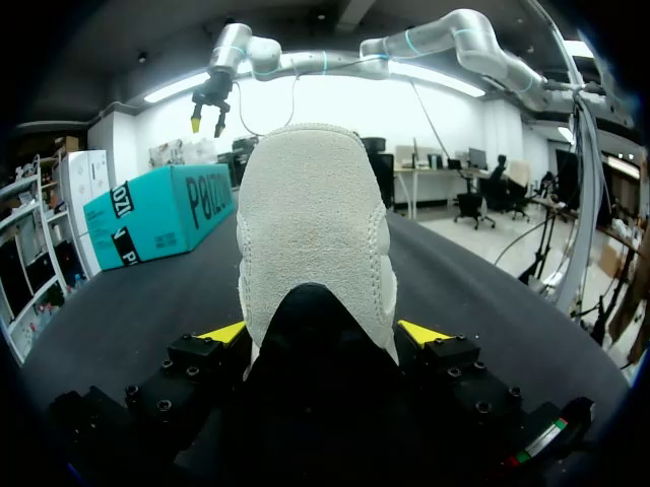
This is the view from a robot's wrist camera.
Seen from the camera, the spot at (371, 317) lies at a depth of 7.7cm.
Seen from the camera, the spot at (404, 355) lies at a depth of 8.4cm.
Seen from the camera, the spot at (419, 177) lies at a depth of 326.2cm.
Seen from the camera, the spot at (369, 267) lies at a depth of 7.8cm.
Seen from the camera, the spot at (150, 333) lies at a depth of 13.6cm.
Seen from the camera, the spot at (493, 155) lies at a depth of 327.9cm.
